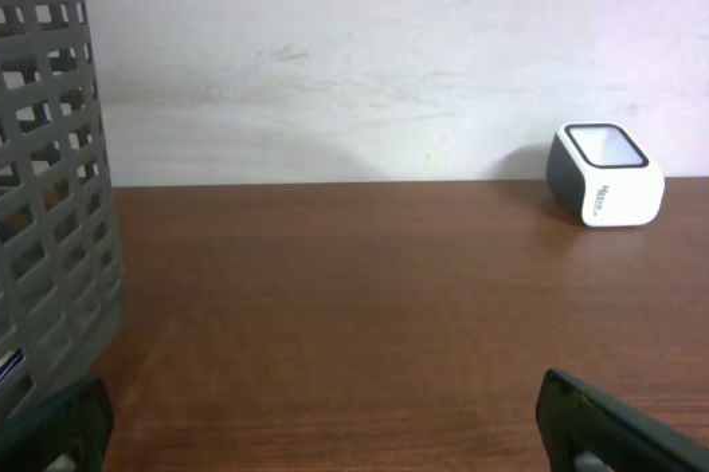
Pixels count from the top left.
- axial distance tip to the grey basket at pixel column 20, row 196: 13.3 cm
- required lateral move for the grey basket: left
